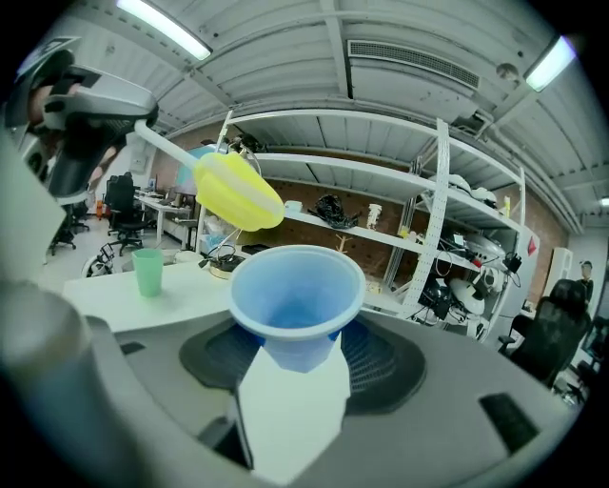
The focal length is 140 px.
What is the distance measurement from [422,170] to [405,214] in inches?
22.49

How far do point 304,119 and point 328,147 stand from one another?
0.519 metres

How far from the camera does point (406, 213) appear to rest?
1.316 metres

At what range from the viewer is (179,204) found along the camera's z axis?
214.1 cm

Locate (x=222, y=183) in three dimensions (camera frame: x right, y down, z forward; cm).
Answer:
(-7.0, -4.8, 11.0)

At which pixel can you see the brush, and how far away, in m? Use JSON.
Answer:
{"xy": [238, 192], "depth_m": 0.117}

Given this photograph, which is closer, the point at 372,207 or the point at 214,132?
the point at 372,207

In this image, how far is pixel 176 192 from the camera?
1.873 metres

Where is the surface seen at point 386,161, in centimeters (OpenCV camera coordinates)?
(94.4, -88.0, 137.0)

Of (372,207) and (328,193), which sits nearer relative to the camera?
(372,207)

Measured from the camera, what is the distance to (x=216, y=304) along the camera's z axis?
29.7 cm

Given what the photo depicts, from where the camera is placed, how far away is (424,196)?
0.932 metres

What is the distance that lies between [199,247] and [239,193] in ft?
5.675

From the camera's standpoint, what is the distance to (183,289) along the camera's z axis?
0.299 metres

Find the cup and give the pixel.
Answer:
(295, 300)

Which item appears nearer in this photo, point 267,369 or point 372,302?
point 267,369

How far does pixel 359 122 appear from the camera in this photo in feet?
3.109

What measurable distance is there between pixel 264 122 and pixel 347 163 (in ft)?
3.364

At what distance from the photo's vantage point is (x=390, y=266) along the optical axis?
54.84 inches
